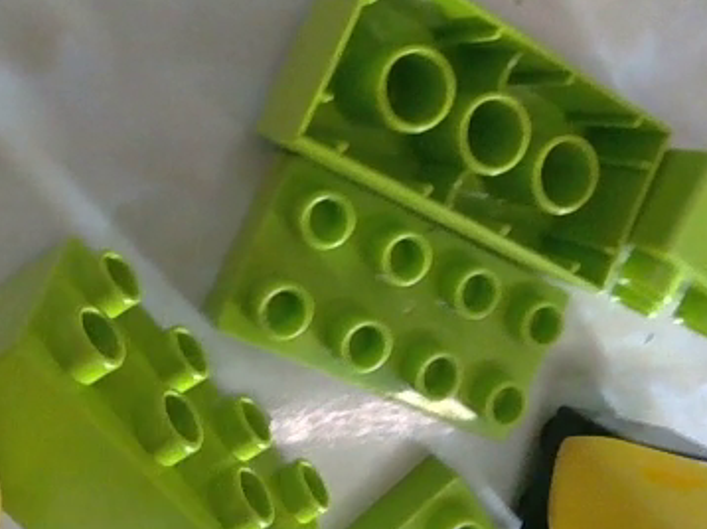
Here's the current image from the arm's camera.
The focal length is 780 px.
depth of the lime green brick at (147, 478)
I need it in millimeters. About 97 millimeters.
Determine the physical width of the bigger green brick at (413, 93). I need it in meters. About 0.032 meters.
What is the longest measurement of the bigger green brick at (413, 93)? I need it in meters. About 0.065 meters.
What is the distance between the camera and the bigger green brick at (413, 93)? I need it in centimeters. About 12.3 centimeters.
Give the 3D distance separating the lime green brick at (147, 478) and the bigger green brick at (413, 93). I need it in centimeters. About 6.9 centimeters.
